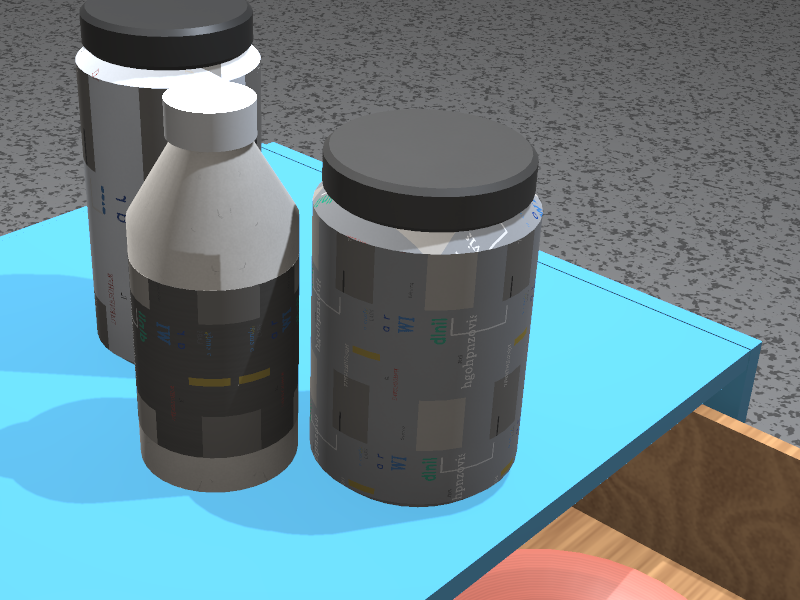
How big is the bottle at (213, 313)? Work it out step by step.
Physical span ≈ 14.3 cm
Edges: (213, 80), (213, 492)
Span in pixels = 492 - 80 = 412 px
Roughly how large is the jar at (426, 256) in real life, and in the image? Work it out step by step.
Physical span ≈ 13.7 cm
Edges: (423, 506), (428, 109)
Span in pixels = √((428 - 423)² + (506 - 109)²) = 397 px
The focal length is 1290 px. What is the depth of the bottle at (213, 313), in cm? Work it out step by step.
Depth = focal length · physical span / span in pixels = 1290 · 14.3 / 412 = 44.8 cm
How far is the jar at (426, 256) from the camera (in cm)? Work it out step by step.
Depth = focal length · physical span / span in pixels = 1290 · 13.7 / 397 = 44.5 cm
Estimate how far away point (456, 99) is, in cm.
251.3
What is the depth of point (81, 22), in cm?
46.8
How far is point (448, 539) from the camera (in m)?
0.439
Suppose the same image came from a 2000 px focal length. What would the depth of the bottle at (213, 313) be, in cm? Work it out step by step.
Depth = focal length · physical span / span in pixels = 2000 · 14.3 / 412 = 69.4 cm
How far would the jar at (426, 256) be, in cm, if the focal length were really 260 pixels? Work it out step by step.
Depth = focal length · physical span / span in pixels = 260 · 13.7 / 397 = 9.0 cm
